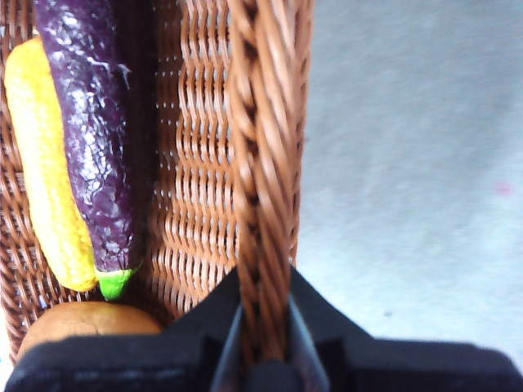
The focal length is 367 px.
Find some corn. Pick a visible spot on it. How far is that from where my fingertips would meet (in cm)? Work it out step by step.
Where the fingertips would meet: pixel (267, 265), depth ≈ 13.4 cm
Corn: pixel (49, 163), depth ≈ 18.4 cm
Forward = object depth - fingertip depth = 18.4 - 13.4 = 5.0 cm
Right of the fingertips ≈ -10.8 cm
Down from the fingertips ≈ -4.1 cm
Straight-line distance = √(forward² + right² + down²) = √(5.0² + (-10.8)² + (-4.1)²) = 12.6 cm
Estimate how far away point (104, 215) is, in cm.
17.5
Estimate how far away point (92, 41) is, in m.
0.150
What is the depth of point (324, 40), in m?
0.313
